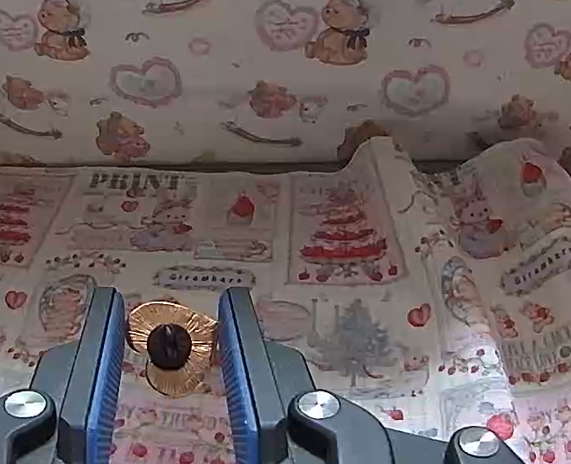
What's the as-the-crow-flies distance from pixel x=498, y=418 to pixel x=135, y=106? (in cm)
approx. 22.1 centimeters

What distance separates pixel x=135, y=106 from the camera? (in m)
approx. 0.260 meters

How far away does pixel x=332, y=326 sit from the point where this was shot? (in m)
approx. 0.210 meters

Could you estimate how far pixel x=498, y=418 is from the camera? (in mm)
approx. 164 millimeters

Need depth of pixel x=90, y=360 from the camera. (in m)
approx. 0.093 meters

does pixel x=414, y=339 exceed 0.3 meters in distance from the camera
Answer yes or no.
no

